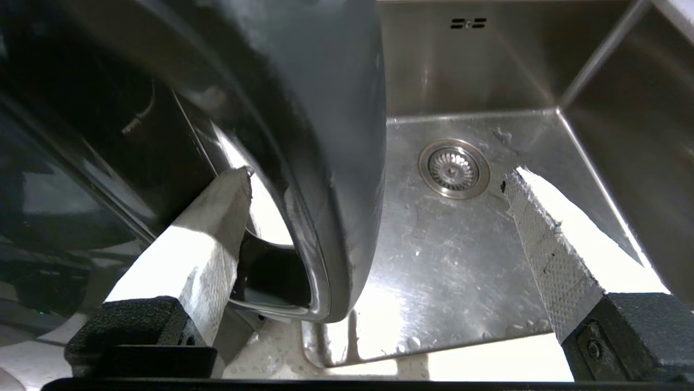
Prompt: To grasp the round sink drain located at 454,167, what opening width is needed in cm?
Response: 11.8

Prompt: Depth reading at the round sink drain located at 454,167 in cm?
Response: 57.5

